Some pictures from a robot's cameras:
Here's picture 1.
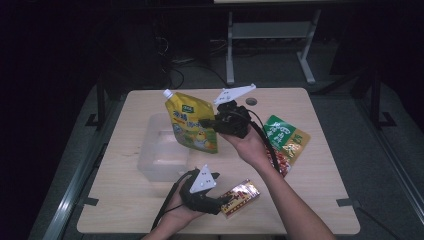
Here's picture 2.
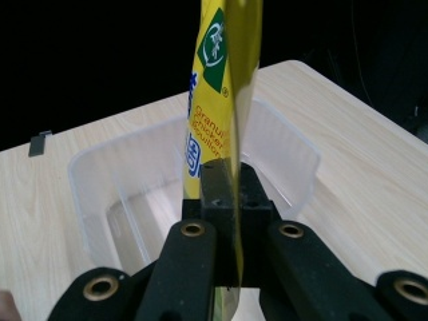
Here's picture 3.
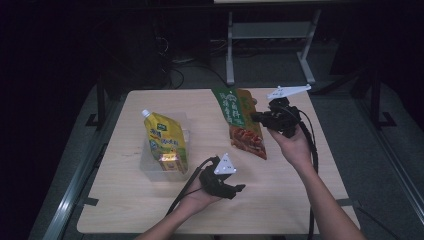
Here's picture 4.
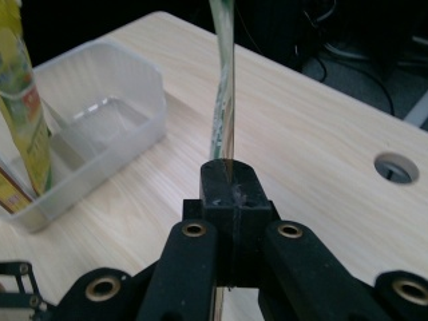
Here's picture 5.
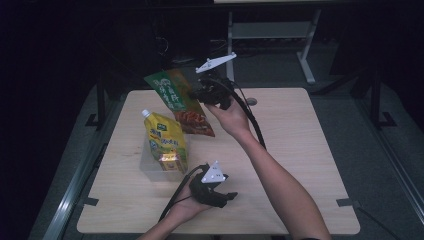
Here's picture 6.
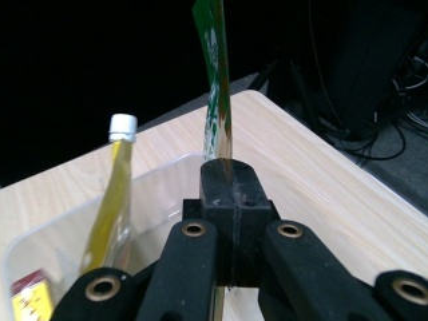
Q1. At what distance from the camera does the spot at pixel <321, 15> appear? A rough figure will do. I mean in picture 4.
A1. 59 inches

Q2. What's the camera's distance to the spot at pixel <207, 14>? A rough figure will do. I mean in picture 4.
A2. 56 inches

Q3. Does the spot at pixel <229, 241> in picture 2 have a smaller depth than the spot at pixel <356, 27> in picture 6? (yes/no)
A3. Yes

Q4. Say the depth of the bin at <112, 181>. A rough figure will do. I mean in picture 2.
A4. 13 inches

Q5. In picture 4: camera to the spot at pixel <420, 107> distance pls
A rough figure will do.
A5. 55 inches

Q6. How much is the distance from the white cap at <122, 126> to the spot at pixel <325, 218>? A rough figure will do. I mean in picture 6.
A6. 12 inches

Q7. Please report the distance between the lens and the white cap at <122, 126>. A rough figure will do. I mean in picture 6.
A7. 9 inches

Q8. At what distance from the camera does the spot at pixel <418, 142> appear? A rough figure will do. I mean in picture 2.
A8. 17 inches

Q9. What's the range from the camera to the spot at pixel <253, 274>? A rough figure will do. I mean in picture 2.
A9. 3 inches

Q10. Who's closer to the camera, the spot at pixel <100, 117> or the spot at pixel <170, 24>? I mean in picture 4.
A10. The spot at pixel <100, 117>

